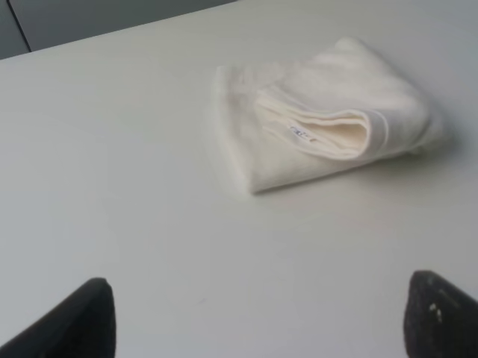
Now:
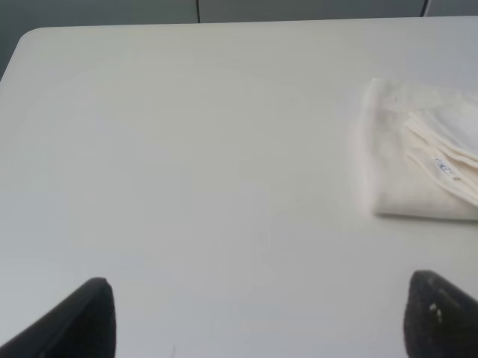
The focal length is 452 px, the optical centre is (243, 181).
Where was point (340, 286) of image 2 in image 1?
[239, 271]
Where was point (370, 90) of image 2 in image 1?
[217, 79]
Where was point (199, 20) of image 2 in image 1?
[29, 49]
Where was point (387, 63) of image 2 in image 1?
[226, 49]
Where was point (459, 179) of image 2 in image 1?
[315, 139]
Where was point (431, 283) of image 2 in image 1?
on the gripper
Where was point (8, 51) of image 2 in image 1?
out of view
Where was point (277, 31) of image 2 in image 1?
[112, 42]
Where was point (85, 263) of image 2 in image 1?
out of view
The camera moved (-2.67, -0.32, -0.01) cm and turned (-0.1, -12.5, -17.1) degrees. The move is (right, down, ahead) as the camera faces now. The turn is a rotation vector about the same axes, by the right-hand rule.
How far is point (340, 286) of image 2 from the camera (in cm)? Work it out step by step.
Same point in image 1: (239, 271)
Lens distortion: small
With the camera's turn undone = (239, 271) rotated by (0.1, 12.5, 17.1) degrees = (311, 281)
Parallax in x = 311 - 340 = -29 px
Pixels from centre = 311 - 243 = 68 px
Depth = (focal length * move right - pixels from centre * move ahead) / parallax = (452 * (-2.67) - 68 * (-0.01)) / (-29) = (-1206.84 - (-0.68)) / (-29) = -1206.16 / (-29) = 41.6 cm
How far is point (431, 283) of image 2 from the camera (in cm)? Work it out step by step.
Same point in image 1: it moves with the camera, so can't triangulate
Depth by eye ~ 11.0 cm
